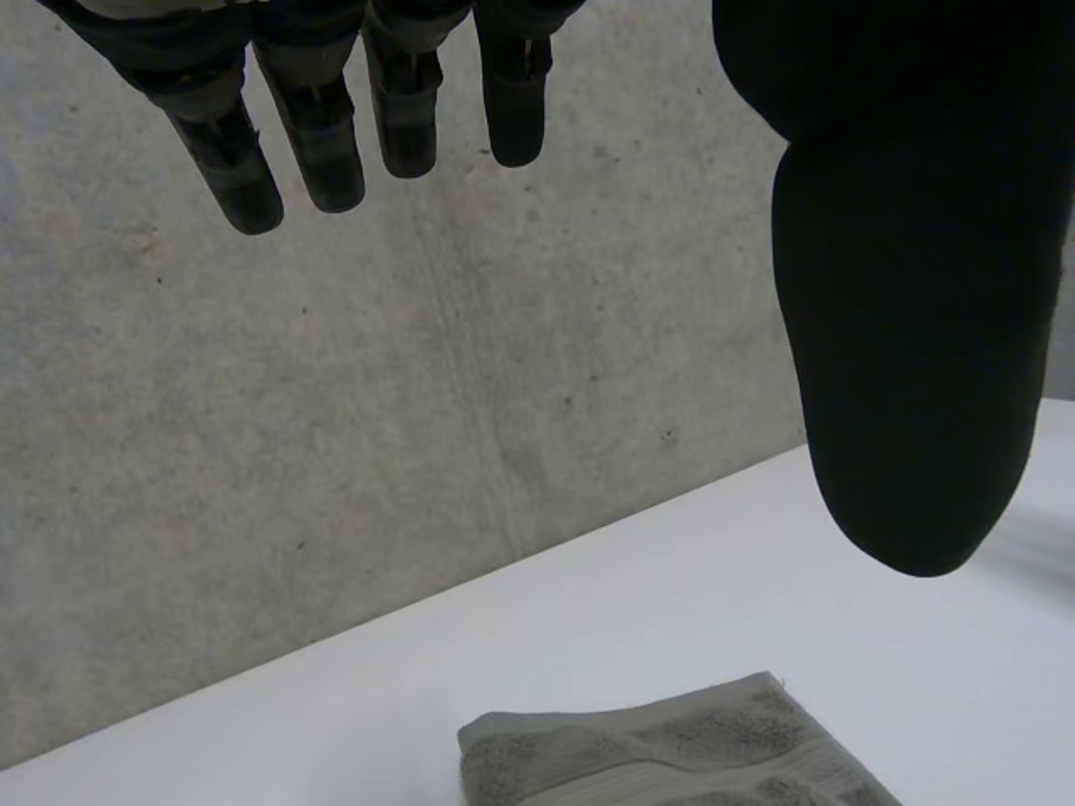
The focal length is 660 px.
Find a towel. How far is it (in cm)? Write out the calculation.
Pixel: (736, 743)
Opposite edges: (459, 739), (833, 739)
Apparent span = 833 - 459 = 374 px
True span: about 24.9 cm
Distance from the camera = focal length * true span / apparent span = 660 * 24.9 / 374 = 43.9 cm
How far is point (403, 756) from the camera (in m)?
0.470
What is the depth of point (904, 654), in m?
0.441
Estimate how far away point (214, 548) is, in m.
0.618
